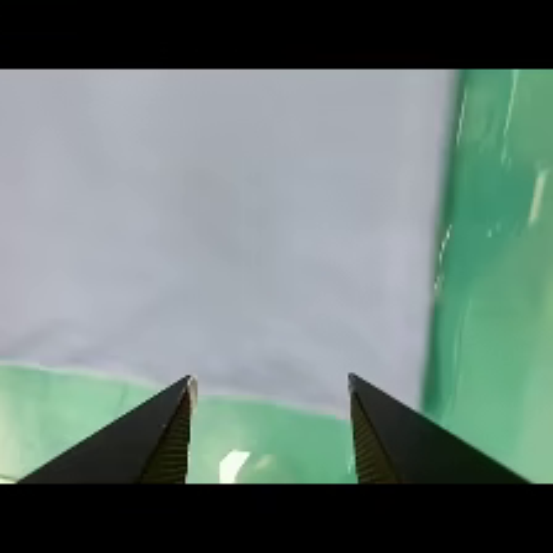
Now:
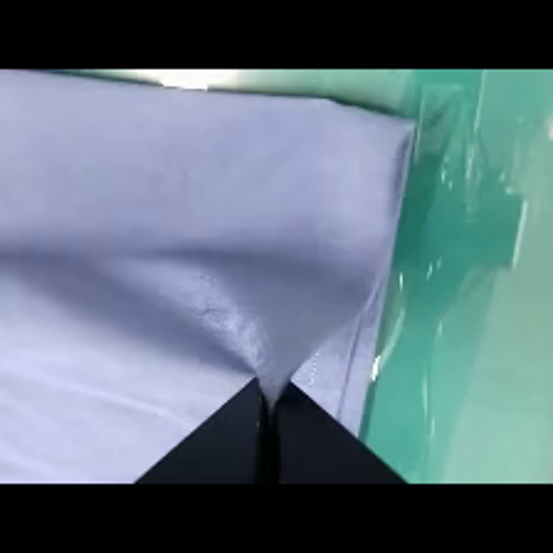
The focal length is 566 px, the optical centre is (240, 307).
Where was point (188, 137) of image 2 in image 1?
out of view
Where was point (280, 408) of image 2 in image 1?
on the gripper
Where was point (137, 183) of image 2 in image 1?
out of view
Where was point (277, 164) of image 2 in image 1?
out of view
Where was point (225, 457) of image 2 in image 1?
on the gripper
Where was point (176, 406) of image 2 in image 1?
out of view
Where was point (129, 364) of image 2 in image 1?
out of view
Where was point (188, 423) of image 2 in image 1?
out of view
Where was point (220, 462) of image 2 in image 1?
on the gripper
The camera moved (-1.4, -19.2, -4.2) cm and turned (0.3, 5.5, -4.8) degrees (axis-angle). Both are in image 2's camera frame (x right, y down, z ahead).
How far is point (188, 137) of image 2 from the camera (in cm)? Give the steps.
Match in image 1: out of view, so can't triangulate
Estimated depth ≈ 21.4 cm
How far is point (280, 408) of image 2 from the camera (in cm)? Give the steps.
Match in image 1: it moves with the camera, so can't triangulate
Estimated depth ≈ 14.3 cm
